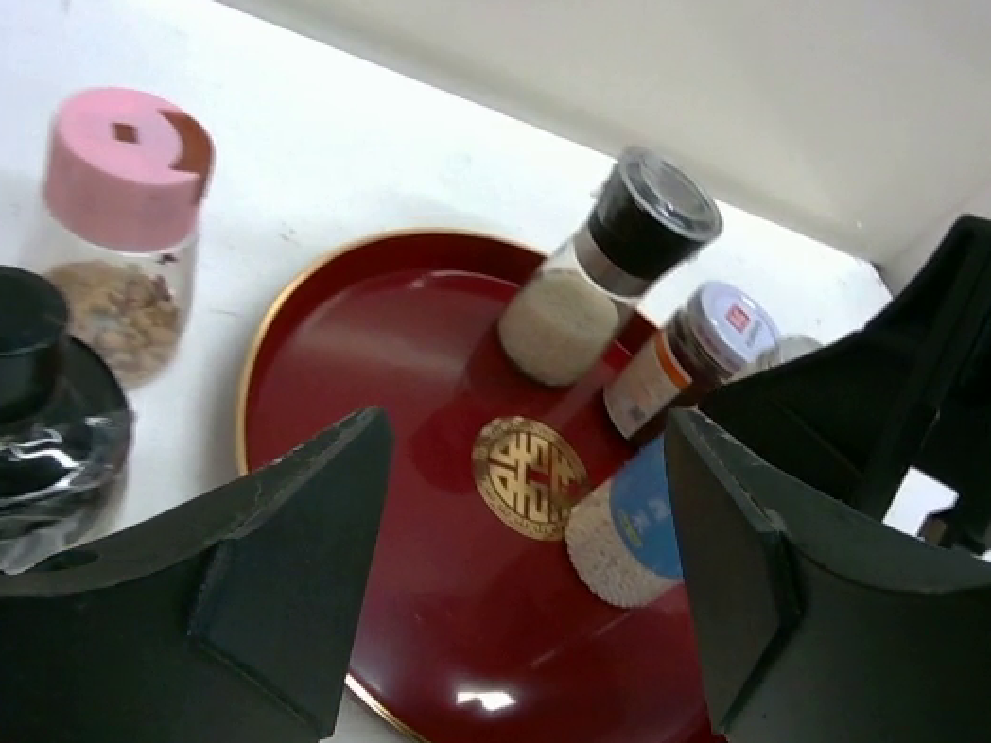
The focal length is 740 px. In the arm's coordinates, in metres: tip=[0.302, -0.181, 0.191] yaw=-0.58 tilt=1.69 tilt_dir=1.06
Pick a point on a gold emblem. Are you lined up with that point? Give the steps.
Gold emblem: pixel (530, 475)
Spot straight below the gripper: (266, 710)
Error right in the picture ≈ 0.098 m
Error up in the picture ≈ 0.133 m
Picture right, in the arm's axes = (cos(yaw), sin(yaw)) = (cos(-0.58), sin(-0.58)) = (0.836, -0.548)
Picture up, in the arm's axes = (-sin(yaw), cos(yaw)) = (0.548, 0.836)
Move = error right × picture right + error up × picture up = 0.098 × (0.836, -0.548) + 0.133 × (0.548, 0.836) = (0.155, 0.057) m
Target = tip + move = (0.302, -0.181) + (0.155, 0.057) = (0.457, -0.124) m
Length of the move = √(0.155² + 0.057²) = 0.165 m
Lined up (within 0.02 m)? 0.165 ≥ 0.02, so no
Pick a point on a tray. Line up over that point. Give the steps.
Tray: pixel (488, 655)
Spot straight below the gripper: (266, 710)
Error right in the picture ≈ 0.083 m
Error up in the picture ≈ 0.038 m
Picture right, in the arm's axes = (cos(yaw), sin(yaw)) = (cos(-0.58), sin(-0.58)) = (0.836, -0.548)
Picture up, in the arm's axes = (-sin(yaw), cos(yaw)) = (0.548, 0.836)
Move = error right × picture right + error up × picture up = 0.083 × (0.836, -0.548) + 0.038 × (0.548, 0.836) = (0.090, -0.014) m
Target = tip + move = (0.302, -0.181) + (0.090, -0.014) = (0.392, -0.195) m
Length of the move = √(0.090² + (-0.014)²) = 0.091 m
Lined up to begin with (within 0.02 m)? 0.091 ≥ 0.02, so no
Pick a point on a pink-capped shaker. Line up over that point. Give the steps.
Pink-capped shaker: pixel (131, 157)
Spot straight below the gripper: (266, 710)
Error right in the picture ≈ -0.108 m
Error up in the picture ≈ 0.112 m
Picture right, in the arm's axes = (cos(yaw), sin(yaw)) = (cos(-0.58), sin(-0.58)) = (0.836, -0.548)
Picture up, in the arm's axes = (-sin(yaw), cos(yaw)) = (0.548, 0.836)
Move = error right × picture right + error up × picture up = -0.108 × (0.836, -0.548) + 0.112 × (0.548, 0.836) = (-0.029, 0.153) m
Target = tip + move = (0.302, -0.181) + (-0.029, 0.153) = (0.273, -0.028) m
Length of the move = √((-0.029)² + 0.153²) = 0.156 m
Lined up to begin with (within 0.02 m)? 0.156 ≥ 0.02, so no
